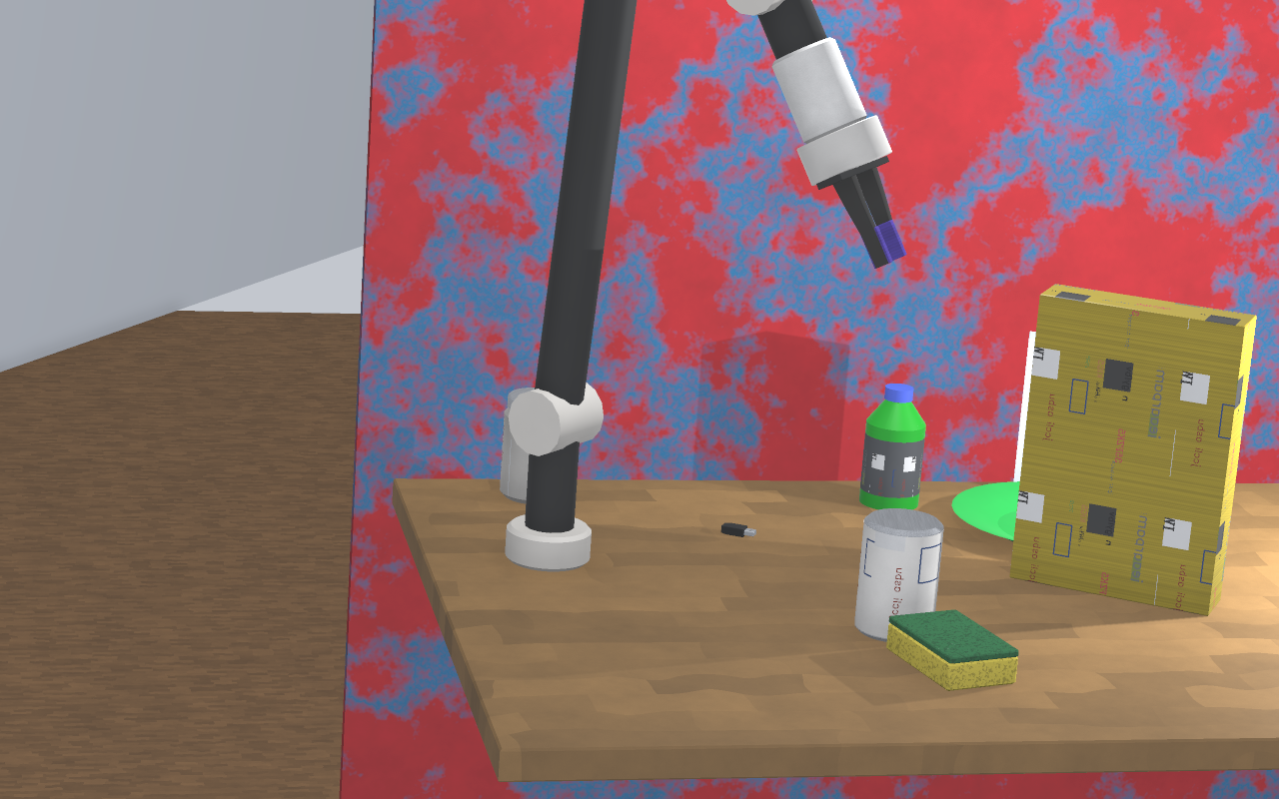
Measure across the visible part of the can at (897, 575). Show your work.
Actual size ≈ 7.2 cm
Edges: (860, 572), (937, 579)
Size in pixels = √((937 − 860)² + (579 − 572)²) = 77 px
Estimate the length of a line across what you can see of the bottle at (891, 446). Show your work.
Actual size ≈ 6.2 cm
Edges: (865, 444), (923, 449)
Size in pixels = √((923 − 865)² + (449 − 444)²) = 58 px
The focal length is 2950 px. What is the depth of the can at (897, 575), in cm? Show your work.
Distance from the camera = focal length × actual size ÷ size in pixels = 2950 × 7.2 ÷ 77 = 275.8 cm
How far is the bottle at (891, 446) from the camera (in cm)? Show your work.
Distance from the camera = focal length × actual size ÷ size in pixels = 2950 × 6.2 ÷ 58 = 315.3 cm
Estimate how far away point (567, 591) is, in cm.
280.3
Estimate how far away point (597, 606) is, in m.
2.768
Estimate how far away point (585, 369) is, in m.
2.827
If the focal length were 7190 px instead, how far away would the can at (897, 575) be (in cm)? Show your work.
Distance from the camera = focal length × actual size ÷ size in pixels = 7190 × 7.2 ÷ 77 = 672.3 cm
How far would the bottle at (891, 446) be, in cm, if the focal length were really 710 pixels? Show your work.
Distance from the camera = focal length × actual size ÷ size in pixels = 710 × 6.2 ÷ 58 = 75.9 cm
